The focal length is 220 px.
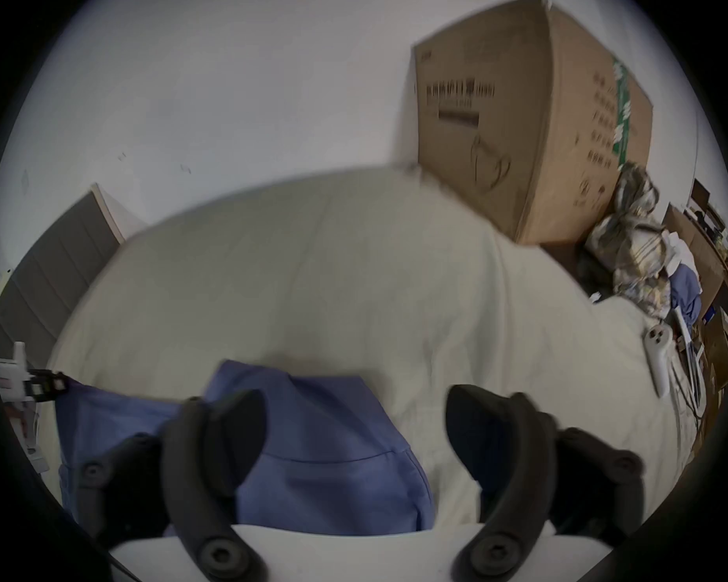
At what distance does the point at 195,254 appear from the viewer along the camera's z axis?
0.40 metres

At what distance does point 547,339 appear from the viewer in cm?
20.9

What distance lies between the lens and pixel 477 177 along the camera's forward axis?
41.2 cm

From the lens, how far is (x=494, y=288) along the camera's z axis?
0.27 metres

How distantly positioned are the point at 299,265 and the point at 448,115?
1.780ft

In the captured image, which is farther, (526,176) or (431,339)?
(526,176)

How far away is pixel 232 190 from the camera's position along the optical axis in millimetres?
727

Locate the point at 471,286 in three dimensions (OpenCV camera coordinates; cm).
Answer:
(14.4, -0.6, 27.8)

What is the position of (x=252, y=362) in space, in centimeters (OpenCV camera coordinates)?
(-12.3, 8.0, 21.9)

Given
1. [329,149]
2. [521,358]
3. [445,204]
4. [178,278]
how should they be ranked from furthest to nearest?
[329,149]
[445,204]
[178,278]
[521,358]

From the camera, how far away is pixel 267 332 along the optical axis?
0.811 ft

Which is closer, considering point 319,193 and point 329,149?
point 319,193

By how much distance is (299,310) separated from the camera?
0.27 metres

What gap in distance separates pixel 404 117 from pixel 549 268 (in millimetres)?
701

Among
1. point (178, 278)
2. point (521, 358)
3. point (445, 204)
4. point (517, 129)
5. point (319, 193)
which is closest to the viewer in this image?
point (521, 358)

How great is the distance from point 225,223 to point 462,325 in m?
0.57

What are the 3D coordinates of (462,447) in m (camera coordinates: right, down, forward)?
(0.044, 0.070, 0.078)

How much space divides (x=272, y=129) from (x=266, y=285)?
2.152ft

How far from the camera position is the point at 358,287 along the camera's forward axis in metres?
0.29

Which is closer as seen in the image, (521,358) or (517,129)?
(521,358)

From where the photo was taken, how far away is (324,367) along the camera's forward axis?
21.4cm

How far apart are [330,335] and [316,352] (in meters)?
0.03

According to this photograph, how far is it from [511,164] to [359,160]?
58.5cm
